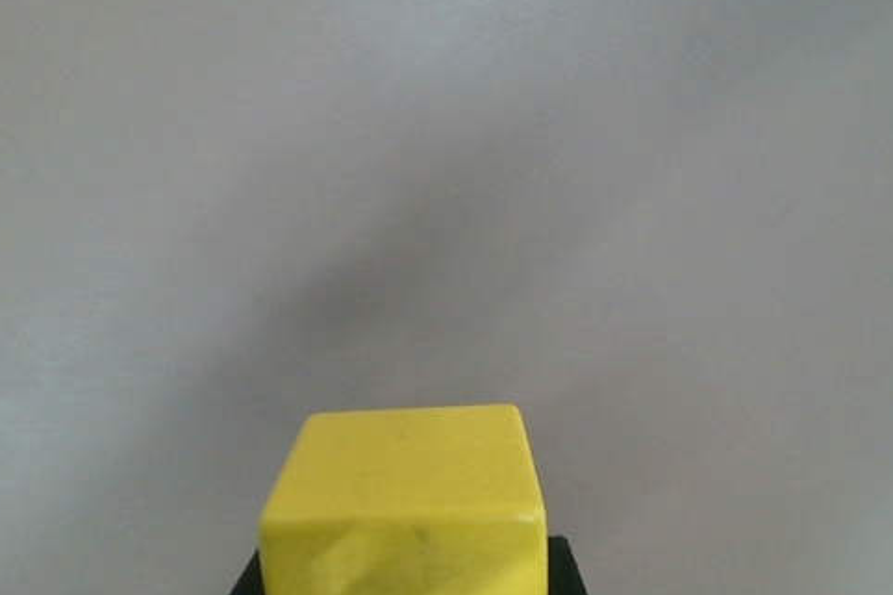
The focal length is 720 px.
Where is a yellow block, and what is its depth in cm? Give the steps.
Position in the image: (404, 529)
Opposite edges: (265, 582), (544, 572)
Span in pixels = √((544 - 265)² + (582 - 572)²) = 279 px
Physical span ≈ 5.0 cm
Depth = focal length × physical span / span in pixels = 720 × 5.0 / 279 = 12.9 cm
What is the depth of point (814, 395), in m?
0.43
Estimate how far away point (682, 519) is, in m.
0.45
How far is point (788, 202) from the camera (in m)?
0.39
